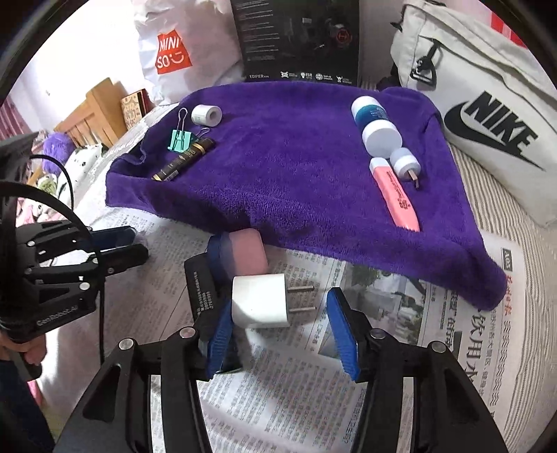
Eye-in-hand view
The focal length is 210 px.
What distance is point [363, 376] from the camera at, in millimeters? It's roughly 61 mm from the lens.
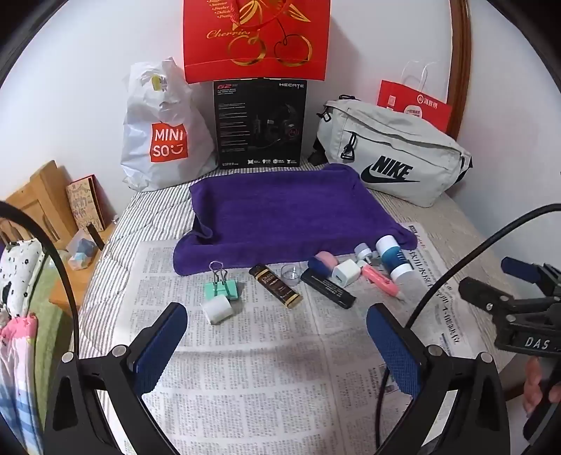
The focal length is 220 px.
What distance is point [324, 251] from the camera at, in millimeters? It's roughly 313 mm from the lens.
